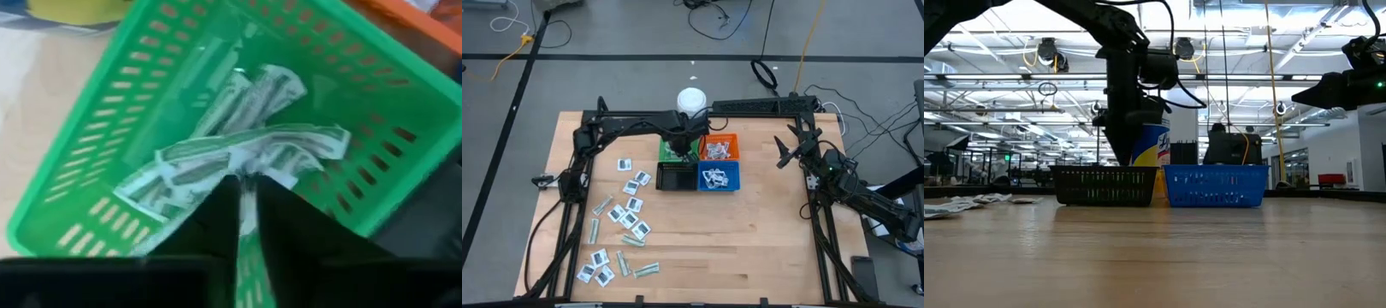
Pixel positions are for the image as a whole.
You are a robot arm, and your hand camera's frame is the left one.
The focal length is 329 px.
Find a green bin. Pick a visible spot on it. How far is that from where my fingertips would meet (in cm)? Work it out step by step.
Where the fingertips would meet: pixel (245, 187), depth ≈ 11.0 cm
Green bin: pixel (161, 64), depth ≈ 15.1 cm
Ahead = object depth − fingertip depth = 15.1 − 11.0 = 4.1 cm
Right of the fingertips ≈ -3.4 cm
Down from the fingertips ≈ -4.9 cm
Total distance = √(ahead² + right² + down²) = √(4.1² + (-3.4)² + (-4.9)²) = 7.2 cm
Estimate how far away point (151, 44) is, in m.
0.13
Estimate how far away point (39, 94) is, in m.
0.18
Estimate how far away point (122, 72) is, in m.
0.13
